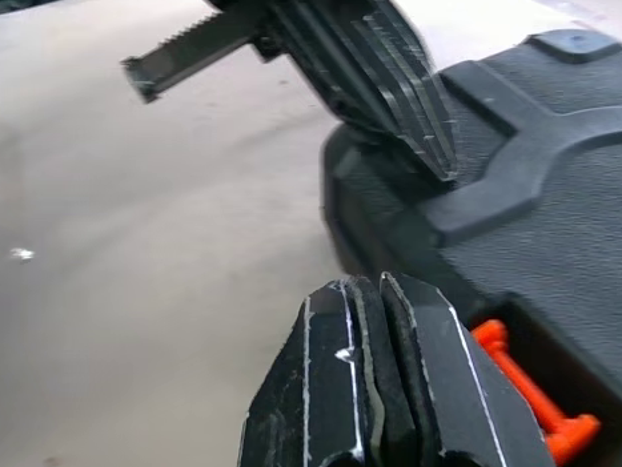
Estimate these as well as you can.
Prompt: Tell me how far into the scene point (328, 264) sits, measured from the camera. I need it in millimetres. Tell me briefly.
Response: About 213 millimetres from the camera.

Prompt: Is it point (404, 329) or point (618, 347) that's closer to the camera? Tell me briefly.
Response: Point (404, 329).

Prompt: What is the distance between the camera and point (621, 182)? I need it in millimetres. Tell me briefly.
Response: Approximately 143 millimetres.

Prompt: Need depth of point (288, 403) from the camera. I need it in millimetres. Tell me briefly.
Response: Estimated at 63 millimetres.

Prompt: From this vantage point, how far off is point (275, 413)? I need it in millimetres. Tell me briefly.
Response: It's 63 millimetres away.

